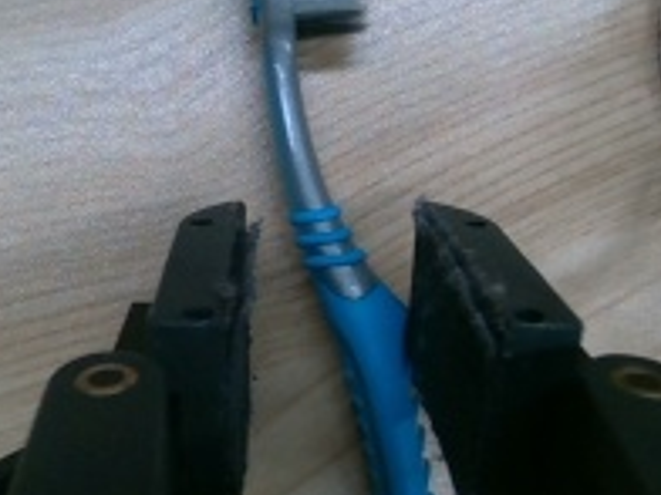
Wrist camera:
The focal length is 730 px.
**Question:** From the camera's point of view, is the spot at pixel (163, 409) or the spot at pixel (288, 308) farther away?
**Answer:** The spot at pixel (288, 308)

**Question:** What distance is the toothbrush @ (311, 180) from the camera at? A rough figure will do.
**Answer:** ~109 mm

**Question:** What is the depth value of the spot at pixel (595, 237)? A rough figure will do.
**Answer:** ~121 mm

**Question:** Please give distance of the spot at pixel (163, 409) from the toothbrush @ (311, 180). A rough figure will do.
**Answer:** ~52 mm

**Question:** Looking at this photo, what's the depth of the spot at pixel (96, 89)? A rough figure will do.
**Answer:** ~113 mm

**Question:** Estimate the camera's range to the spot at pixel (96, 291). A rough figure will do.
**Answer:** ~110 mm

